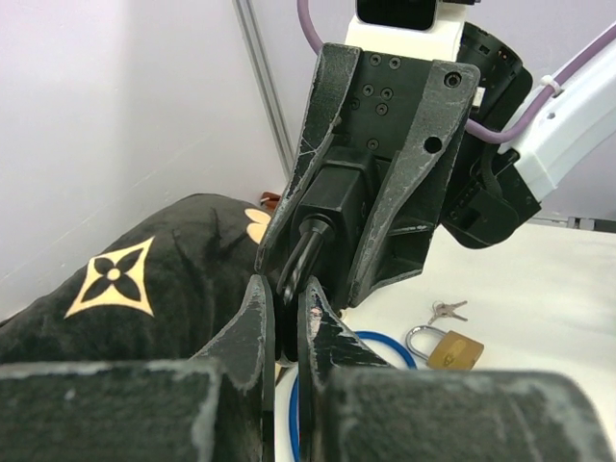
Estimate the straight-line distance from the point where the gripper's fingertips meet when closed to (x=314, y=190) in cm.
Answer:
3.7

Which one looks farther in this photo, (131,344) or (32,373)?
(131,344)

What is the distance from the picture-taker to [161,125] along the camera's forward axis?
0.768 meters

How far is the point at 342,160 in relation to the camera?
177mm

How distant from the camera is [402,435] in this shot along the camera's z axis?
32mm

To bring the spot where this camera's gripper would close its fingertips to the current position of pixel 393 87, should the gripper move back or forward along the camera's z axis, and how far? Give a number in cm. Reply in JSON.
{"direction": "forward", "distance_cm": 5.2}

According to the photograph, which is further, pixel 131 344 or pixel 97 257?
pixel 97 257

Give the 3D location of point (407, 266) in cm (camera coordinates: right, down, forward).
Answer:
(4.8, 1.7, 20.4)

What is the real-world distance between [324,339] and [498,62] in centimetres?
23.7

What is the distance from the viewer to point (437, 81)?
0.612 ft

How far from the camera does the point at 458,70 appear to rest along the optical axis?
0.184 m

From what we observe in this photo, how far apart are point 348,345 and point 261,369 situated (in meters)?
0.022

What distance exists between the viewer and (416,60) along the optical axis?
0.194m

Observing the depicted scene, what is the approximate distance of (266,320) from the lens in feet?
0.330

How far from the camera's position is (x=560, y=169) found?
308mm

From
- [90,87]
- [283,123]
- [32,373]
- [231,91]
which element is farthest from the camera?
[283,123]

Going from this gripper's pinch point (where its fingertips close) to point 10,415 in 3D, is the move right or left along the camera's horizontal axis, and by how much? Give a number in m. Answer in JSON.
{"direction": "left", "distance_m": 0.017}

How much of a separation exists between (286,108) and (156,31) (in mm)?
351

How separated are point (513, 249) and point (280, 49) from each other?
2.049ft

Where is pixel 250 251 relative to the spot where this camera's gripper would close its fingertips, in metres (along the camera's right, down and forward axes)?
(-0.080, 0.012, 0.475)

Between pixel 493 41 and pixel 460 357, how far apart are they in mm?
434

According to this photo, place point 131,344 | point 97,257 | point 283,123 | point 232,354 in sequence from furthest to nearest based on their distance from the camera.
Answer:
point 283,123, point 97,257, point 131,344, point 232,354

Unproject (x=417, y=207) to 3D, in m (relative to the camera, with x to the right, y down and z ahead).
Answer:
(0.051, -0.011, 0.197)

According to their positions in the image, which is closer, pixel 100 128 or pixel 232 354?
pixel 232 354

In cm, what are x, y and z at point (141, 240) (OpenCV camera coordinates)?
(-24.8, 1.4, 61.1)

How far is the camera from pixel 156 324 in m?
0.515

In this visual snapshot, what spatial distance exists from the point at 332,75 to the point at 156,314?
16.64 inches
